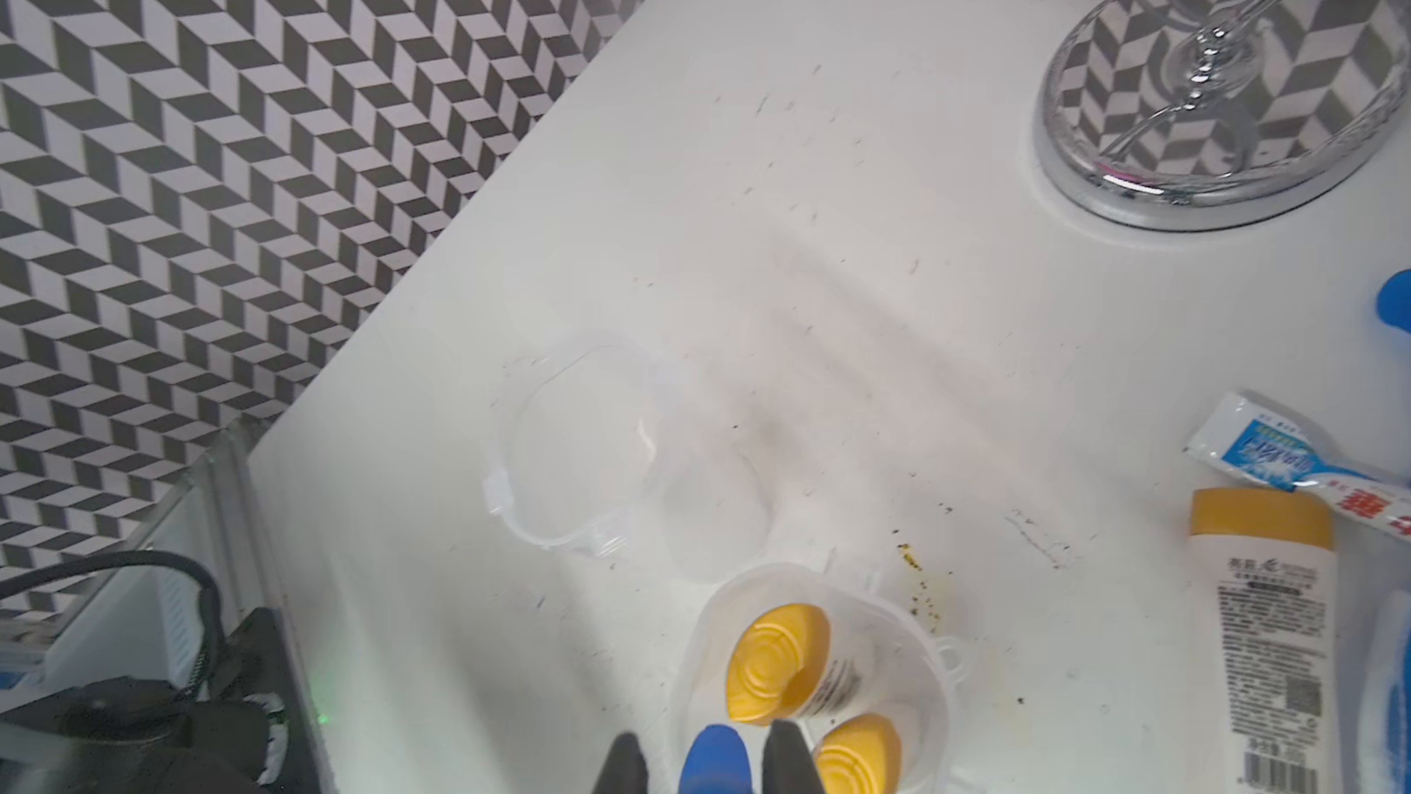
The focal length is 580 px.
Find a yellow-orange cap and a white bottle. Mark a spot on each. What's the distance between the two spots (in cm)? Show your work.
Yellow-orange cap: pixel (777, 664), depth ≈ 17.9 cm
White bottle: pixel (1271, 766), depth ≈ 19.8 cm
Offset across the image ≈ 17.7 cm
Depth offset = 19.8 − 17.9 = 1.9 cm
Distance = √(offset across the image² + depth offset²) = √(17.7² + 1.9²) = 17.8 cm
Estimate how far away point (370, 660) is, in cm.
40.0
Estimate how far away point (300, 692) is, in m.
0.410
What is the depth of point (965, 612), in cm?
26.8
